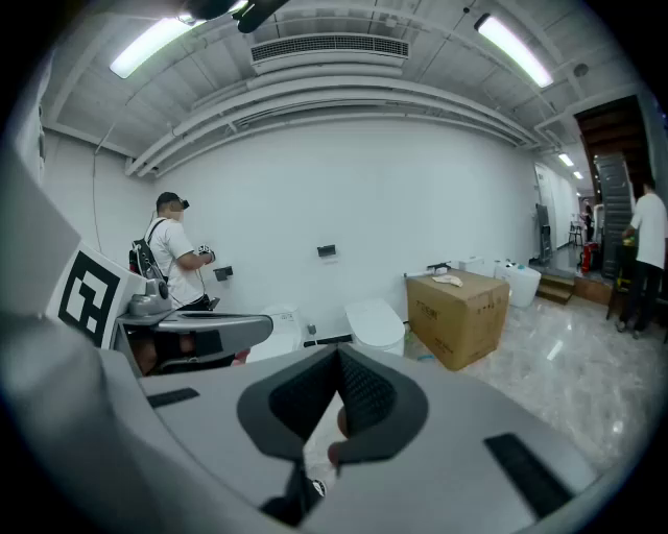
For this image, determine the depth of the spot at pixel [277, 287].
1.6m
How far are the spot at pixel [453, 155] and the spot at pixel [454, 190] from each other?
0.5m
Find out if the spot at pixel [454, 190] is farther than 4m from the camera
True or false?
false
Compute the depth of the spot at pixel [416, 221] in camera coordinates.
1.6m
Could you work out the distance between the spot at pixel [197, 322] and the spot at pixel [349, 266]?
1.5m
